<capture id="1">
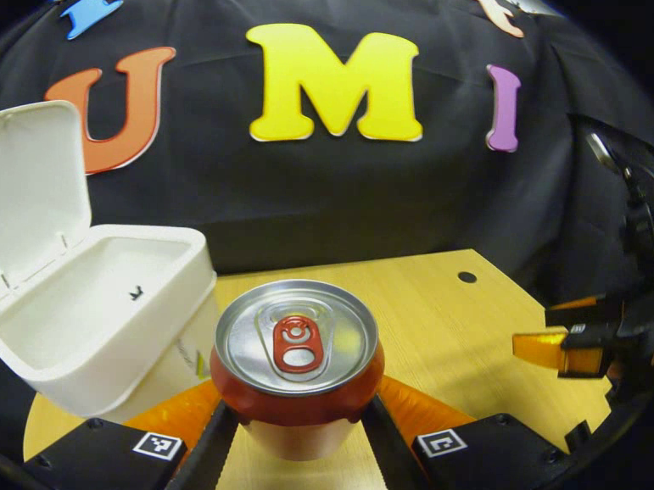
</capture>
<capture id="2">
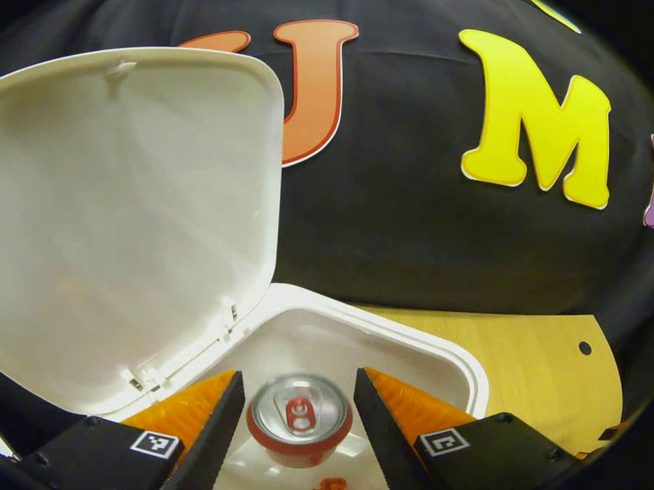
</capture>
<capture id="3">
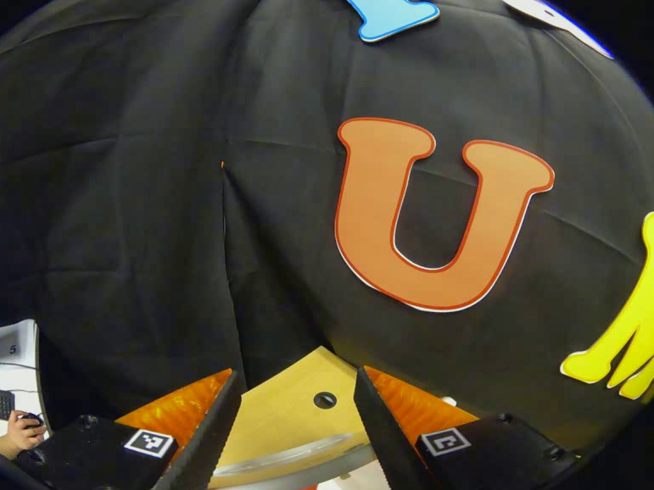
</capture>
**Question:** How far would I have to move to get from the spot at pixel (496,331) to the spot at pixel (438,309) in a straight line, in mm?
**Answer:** Somewhere around 95 mm.

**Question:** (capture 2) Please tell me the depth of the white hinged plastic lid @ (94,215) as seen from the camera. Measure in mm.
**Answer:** 72 mm.

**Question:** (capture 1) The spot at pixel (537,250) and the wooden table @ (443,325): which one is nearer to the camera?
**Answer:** The wooden table @ (443,325) is in front.

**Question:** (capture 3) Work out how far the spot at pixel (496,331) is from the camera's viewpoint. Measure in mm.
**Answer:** About 305 mm from the camera.

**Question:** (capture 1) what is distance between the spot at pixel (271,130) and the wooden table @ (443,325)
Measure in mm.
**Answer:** I'd say 512 mm.

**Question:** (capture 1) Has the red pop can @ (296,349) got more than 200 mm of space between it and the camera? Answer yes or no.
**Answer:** No.

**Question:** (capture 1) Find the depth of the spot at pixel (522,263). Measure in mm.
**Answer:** 718 mm, roughly.

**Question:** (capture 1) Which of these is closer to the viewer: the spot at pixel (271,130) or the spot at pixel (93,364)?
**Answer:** It looks like the spot at pixel (93,364) is nearer.

